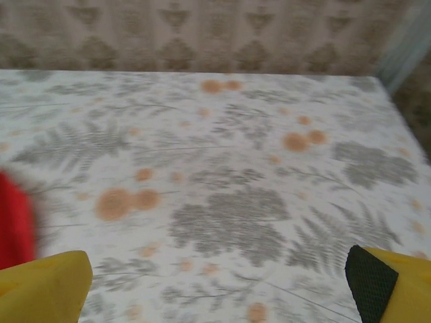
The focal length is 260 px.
<question>What's the spacing between the jaw tips and the paper plane at column 13, row 225?</question>
<answer>The fingertips are 31.1 cm from the paper plane at column 13, row 225.</answer>
